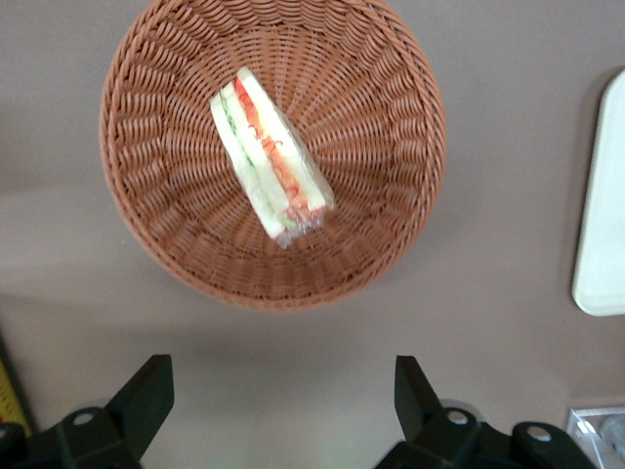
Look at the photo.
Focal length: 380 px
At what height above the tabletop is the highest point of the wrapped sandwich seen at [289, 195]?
It reaches 131 millimetres.
